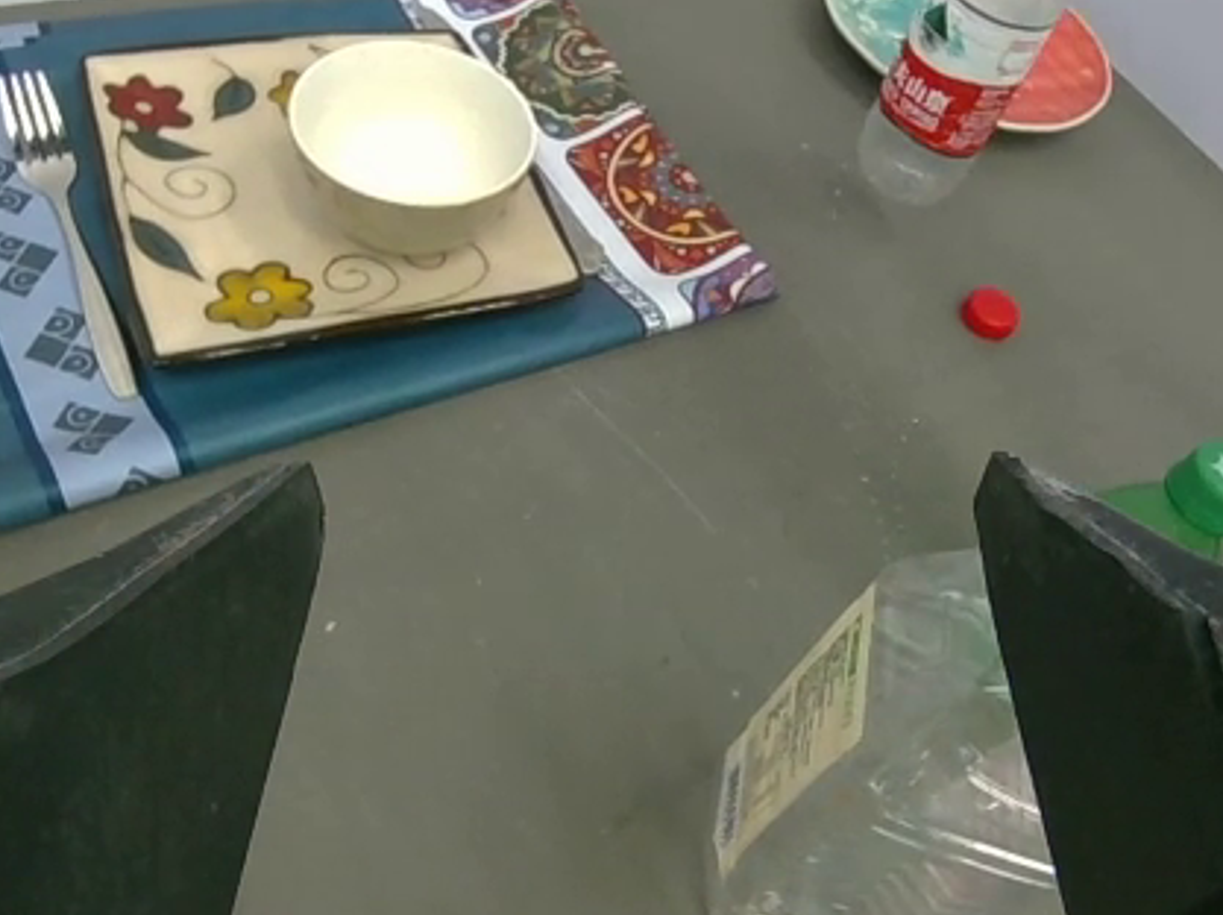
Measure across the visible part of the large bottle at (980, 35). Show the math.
True size ≈ 6.2 cm
Opposite edges: (925, 8), (1033, 61)
Size in pixels = √((1033 - 925)² + (61 - 8)²) = 120 px
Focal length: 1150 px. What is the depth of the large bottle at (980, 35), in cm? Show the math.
Depth = focal length × true size / size in pixels = 1150 × 6.2 / 120 = 59.4 cm
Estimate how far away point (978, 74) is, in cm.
59.3
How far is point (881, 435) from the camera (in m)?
0.590
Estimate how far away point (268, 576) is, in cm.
13.2
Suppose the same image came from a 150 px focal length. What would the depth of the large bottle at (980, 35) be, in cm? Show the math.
Depth = focal length × true size / size in pixels = 150 × 6.2 / 120 = 7.8 cm
